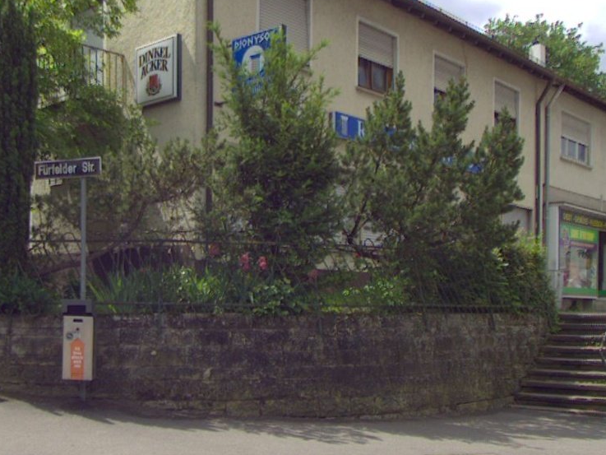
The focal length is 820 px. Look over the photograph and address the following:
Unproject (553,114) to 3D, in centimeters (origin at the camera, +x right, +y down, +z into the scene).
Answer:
(680, -294, 2485)

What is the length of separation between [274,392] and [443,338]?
10.1ft

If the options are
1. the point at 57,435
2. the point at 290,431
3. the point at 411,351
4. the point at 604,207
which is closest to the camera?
the point at 57,435

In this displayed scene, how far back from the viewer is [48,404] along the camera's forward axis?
8487 mm

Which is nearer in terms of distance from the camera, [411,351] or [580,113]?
[411,351]

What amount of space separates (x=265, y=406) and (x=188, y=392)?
3.05 feet

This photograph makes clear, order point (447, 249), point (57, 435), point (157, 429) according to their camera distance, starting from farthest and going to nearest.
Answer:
1. point (447, 249)
2. point (157, 429)
3. point (57, 435)

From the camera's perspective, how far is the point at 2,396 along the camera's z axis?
8.57 metres

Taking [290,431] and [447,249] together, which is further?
[447,249]

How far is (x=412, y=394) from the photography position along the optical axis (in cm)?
1072

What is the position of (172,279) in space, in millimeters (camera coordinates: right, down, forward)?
(-1579, 591, 9768)

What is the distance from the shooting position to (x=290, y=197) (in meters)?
10.4

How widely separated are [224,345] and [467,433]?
285 centimetres

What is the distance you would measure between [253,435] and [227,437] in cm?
28

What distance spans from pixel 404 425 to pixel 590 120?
20.3 m

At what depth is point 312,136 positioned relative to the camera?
407 inches

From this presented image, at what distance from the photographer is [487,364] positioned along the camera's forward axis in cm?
1254

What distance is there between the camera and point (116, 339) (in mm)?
9433

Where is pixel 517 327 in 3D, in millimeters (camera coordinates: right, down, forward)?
(3276, 1540, 13501)

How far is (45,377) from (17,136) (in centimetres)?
282

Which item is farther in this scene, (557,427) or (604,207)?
(604,207)

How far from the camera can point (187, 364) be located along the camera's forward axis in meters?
9.45

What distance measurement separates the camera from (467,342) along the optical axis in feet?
40.1
